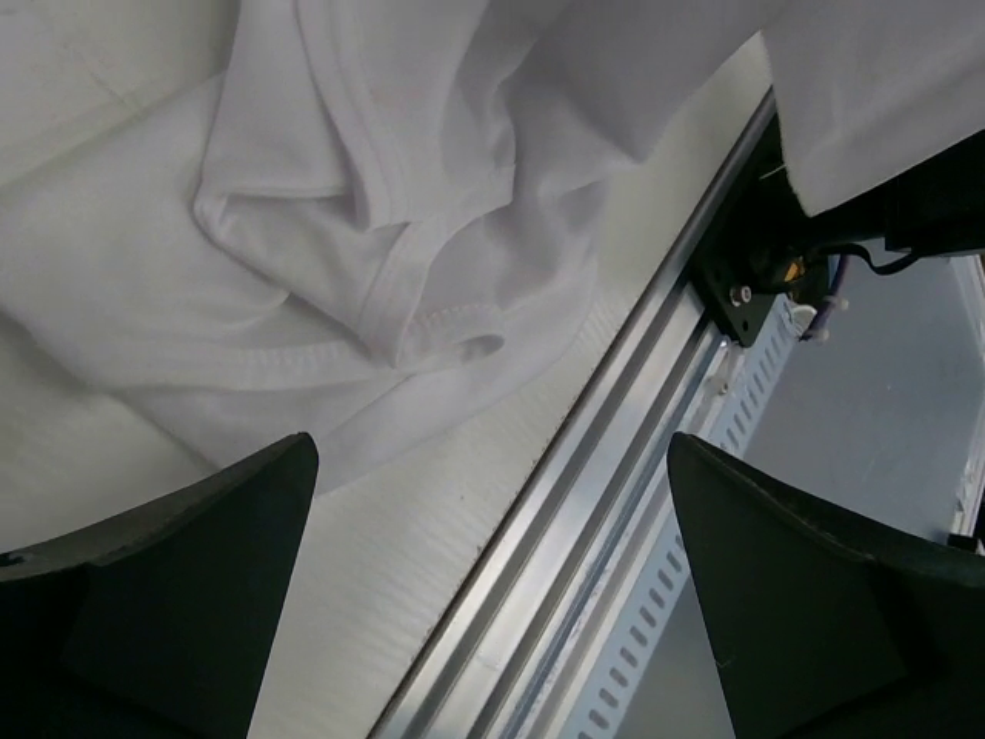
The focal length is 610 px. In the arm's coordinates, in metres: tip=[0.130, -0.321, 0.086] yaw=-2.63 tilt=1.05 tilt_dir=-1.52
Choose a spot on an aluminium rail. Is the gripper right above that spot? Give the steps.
Aluminium rail: pixel (616, 445)
Spot straight below the gripper: (356, 429)
Offset right in the image: about 0.143 m
Offset up in the image: about -0.016 m
Image right, in the arm's axes = (cos(yaw), sin(yaw)) = (cos(-2.63), sin(-2.63)) = (-0.872, -0.490)
Image up, in the arm's axes = (-sin(yaw), cos(yaw)) = (0.490, -0.872)
Move = offset right * image right + offset up * image up = 0.143 * (-0.872, -0.490) + (-0.016) * (0.490, -0.872) = (-0.133, -0.056) m
Goal = tip + move = (0.130, -0.321) + (-0.133, -0.056) = (-0.003, -0.377) m
Distance to move = sqrt((-0.133)^2 + (-0.056)^2) = 0.144 m
Lined up (within 0.02 m)? 0.144 >= 0.02, so no
